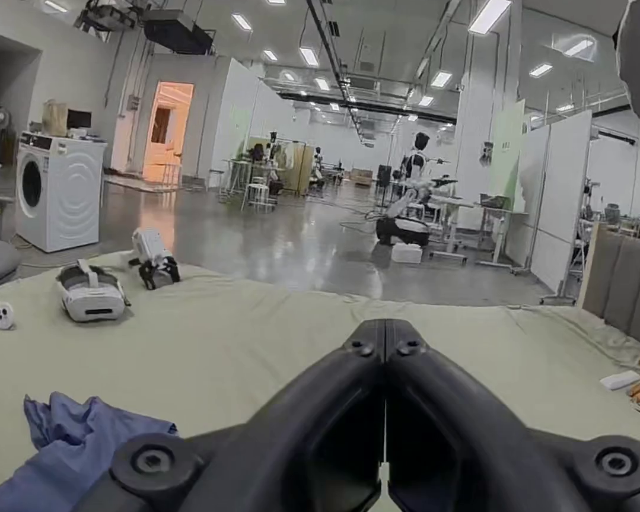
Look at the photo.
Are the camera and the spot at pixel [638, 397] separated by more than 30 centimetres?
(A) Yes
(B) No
(A)
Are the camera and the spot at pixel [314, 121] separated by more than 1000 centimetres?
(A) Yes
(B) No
(B)
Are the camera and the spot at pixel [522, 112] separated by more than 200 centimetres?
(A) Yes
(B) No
(A)
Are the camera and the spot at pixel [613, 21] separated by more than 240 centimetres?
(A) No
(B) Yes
(B)
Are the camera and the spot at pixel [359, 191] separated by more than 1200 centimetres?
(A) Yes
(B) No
(B)
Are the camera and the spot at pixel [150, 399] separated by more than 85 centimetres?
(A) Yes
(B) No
(B)
